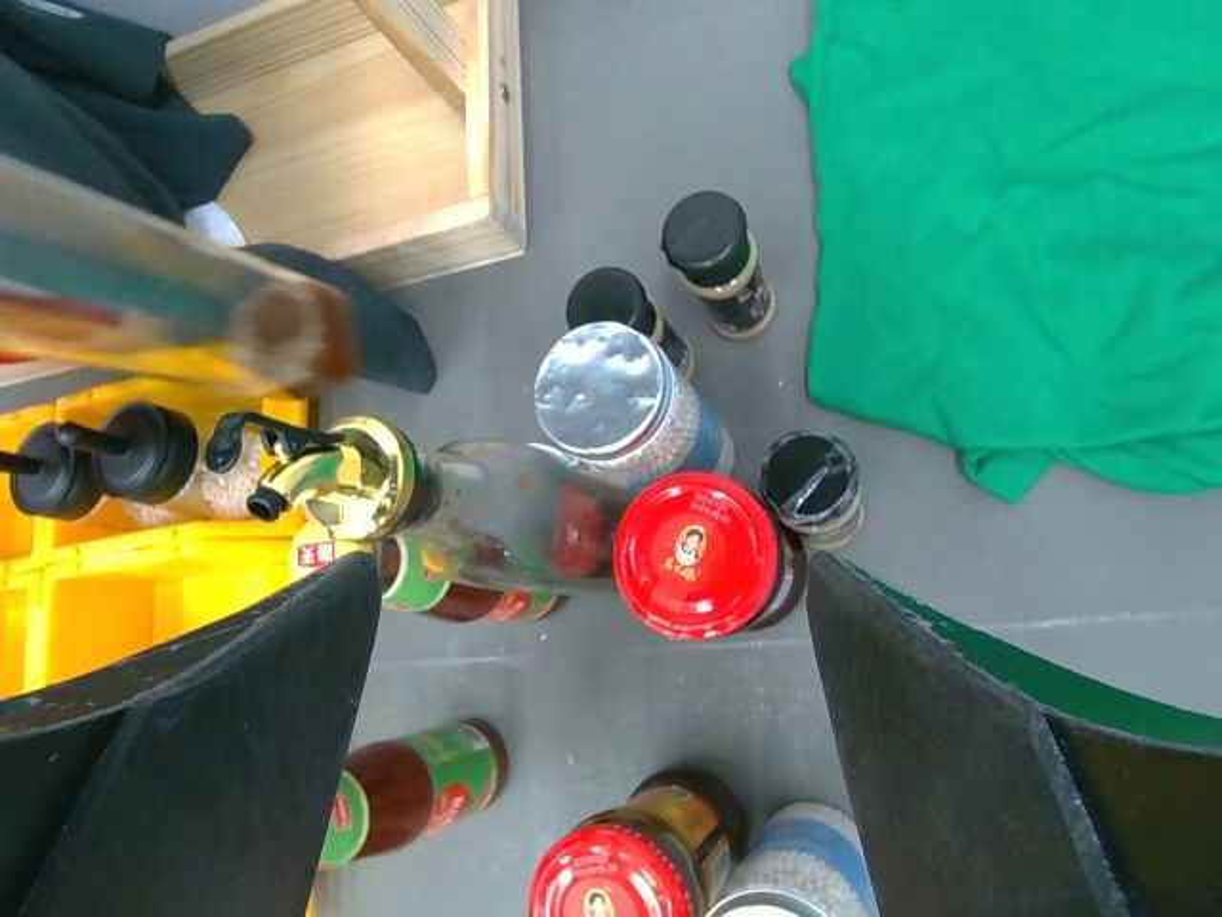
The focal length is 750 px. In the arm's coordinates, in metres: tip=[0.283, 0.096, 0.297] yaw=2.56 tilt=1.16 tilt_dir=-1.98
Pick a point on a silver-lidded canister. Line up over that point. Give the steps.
Silver-lidded canister: at (617, 405)
Where the gripper would land: (736, 609)
Error right in the picture: about -0.042 m
Error up in the picture: about 0.080 m
Picture right, in the arm's axes = (cos(yaw), sin(yaw)) = (cos(2.56), sin(2.56)) = (-0.836, 0.549)
Picture up, in the arm's axes = (-sin(yaw), cos(yaw)) = (-0.549, -0.836)
Move = error right * picture right + error up * picture up = -0.042 * (-0.836, 0.549) + 0.080 * (-0.549, -0.836) = (-0.009, -0.090) m
Goal = tip + move = (0.283, 0.096) + (-0.009, -0.090) = (0.274, 0.006) m
Length of the move = sqrt((-0.009)^2 + (-0.090)^2) = 0.090 m
Already lined up (within 0.02 m)? 0.090 >= 0.02, so no
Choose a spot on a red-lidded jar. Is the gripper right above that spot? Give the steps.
Red-lidded jar: at (711, 568)
Where the gripper would land: (736, 609)
Error right in the picture: about -0.009 m
Error up in the picture: about 0.016 m
Picture right, in the arm's axes = (cos(yaw), sin(yaw)) = (cos(2.56), sin(2.56)) = (-0.836, 0.549)
Picture up, in the arm's axes = (-sin(yaw), cos(yaw)) = (-0.549, -0.836)
Move = error right * picture right + error up * picture up = -0.009 * (-0.836, 0.549) + 0.016 * (-0.549, -0.836) = (-0.001, -0.018) m
Goal = tip + move = (0.283, 0.096) + (-0.001, -0.018) = (0.282, 0.078) m
Length of the move = sqrt((-0.001)^2 + (-0.018)^2) = 0.018 m
Lined up (within 0.02 m)? 0.018 < 0.02, so yes
